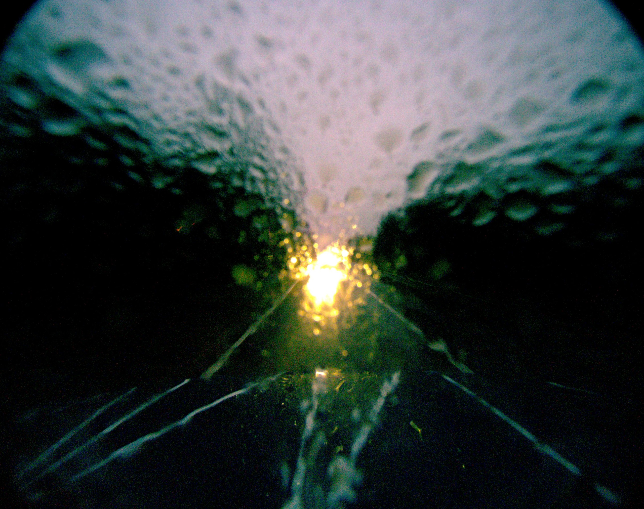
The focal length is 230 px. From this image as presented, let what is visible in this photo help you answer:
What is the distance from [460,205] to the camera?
66.7ft

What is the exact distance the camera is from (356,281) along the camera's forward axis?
42.2 feet

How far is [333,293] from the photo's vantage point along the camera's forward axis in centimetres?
928

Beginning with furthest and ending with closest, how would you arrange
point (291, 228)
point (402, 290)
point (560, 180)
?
point (291, 228)
point (560, 180)
point (402, 290)

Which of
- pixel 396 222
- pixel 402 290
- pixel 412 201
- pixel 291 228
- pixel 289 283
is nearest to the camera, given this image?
pixel 402 290

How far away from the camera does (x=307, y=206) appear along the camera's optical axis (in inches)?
993

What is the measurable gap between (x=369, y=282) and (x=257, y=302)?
20.9ft

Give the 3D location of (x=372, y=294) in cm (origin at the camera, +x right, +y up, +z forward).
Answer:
(195, -149, 903)

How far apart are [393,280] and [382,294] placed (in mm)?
5381

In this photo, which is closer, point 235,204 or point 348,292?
point 348,292

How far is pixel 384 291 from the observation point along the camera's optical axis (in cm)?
967

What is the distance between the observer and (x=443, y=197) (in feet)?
81.3

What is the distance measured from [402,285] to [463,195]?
1489 cm

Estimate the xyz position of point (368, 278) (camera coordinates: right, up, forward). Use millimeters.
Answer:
(2970, -1390, 14782)

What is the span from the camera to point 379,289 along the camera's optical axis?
33.5 ft

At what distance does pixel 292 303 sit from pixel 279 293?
2622mm

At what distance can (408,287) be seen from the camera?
35.8 ft

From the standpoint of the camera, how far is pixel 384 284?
11.7 meters

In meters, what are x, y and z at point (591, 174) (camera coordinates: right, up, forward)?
(19.78, 6.07, 16.70)

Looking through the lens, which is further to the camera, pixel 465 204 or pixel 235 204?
pixel 465 204

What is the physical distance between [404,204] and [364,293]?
65.3 ft

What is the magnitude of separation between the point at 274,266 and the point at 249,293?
80.2 feet

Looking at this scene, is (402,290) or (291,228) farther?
(291,228)
